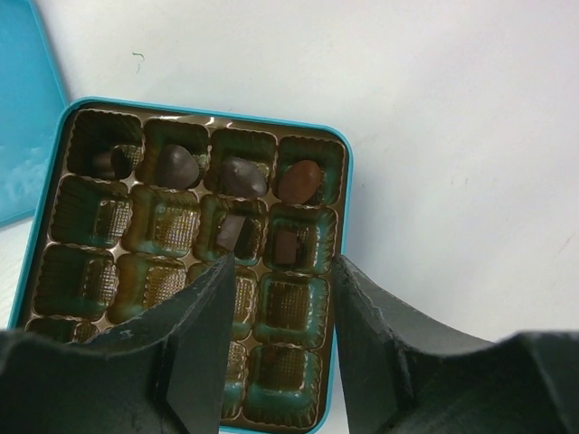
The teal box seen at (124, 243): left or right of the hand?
Left
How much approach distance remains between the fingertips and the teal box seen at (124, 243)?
Roughly 58 mm
